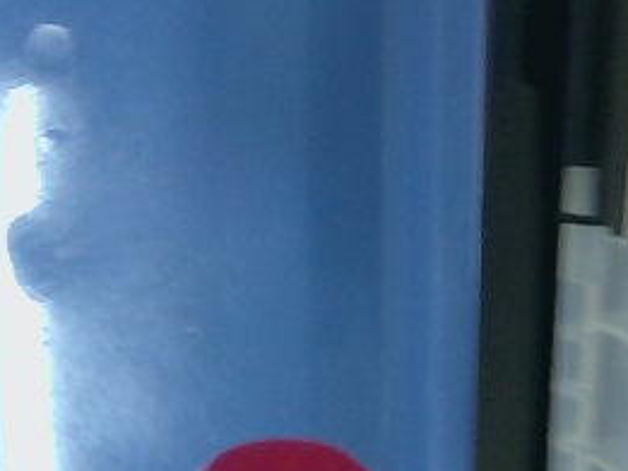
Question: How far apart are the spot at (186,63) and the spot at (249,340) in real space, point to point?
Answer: Around 95 mm.

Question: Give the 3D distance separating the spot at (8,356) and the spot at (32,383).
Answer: roughly 12 mm

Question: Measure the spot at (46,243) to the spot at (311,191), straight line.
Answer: 89 mm

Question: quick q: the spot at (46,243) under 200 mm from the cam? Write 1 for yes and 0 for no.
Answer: 0

